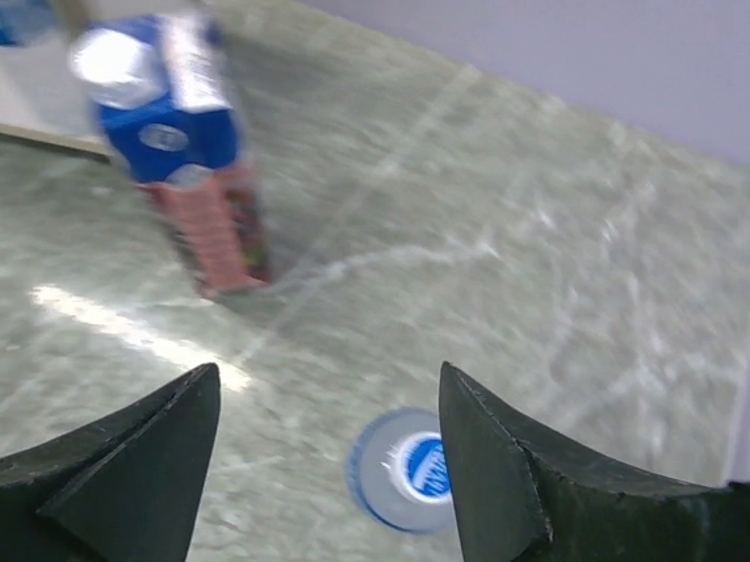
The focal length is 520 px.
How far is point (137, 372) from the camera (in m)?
0.43
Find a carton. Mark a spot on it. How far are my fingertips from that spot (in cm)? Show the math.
Where the fingertips would meet: pixel (326, 376), depth ≈ 14.9 cm
Carton: pixel (149, 71), depth ≈ 24.3 cm
Forward = object depth - fingertip depth = 24.3 - 14.9 = 9.4 cm
Right of the fingertips ≈ -8.7 cm
Down from the fingertips ≈ -13.3 cm
Total distance = √(forward² + right² + down²) = √(9.4² + (-8.7)² + (-13.3)²) = 18.5 cm
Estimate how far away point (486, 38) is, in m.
0.51
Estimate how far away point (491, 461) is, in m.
0.09
